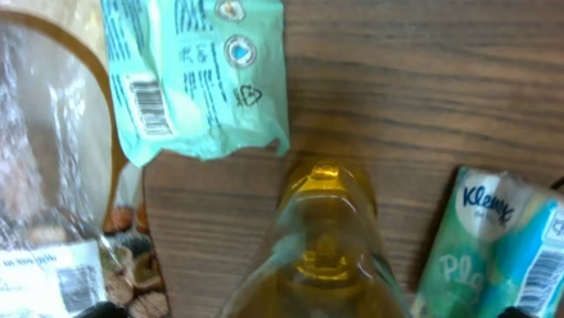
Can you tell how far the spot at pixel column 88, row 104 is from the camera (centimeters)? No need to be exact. About 19 cm from the camera.
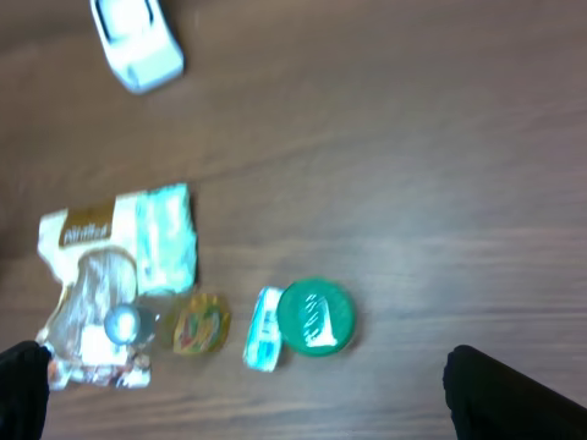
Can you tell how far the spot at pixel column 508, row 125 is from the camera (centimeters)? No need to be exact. About 42 cm from the camera.
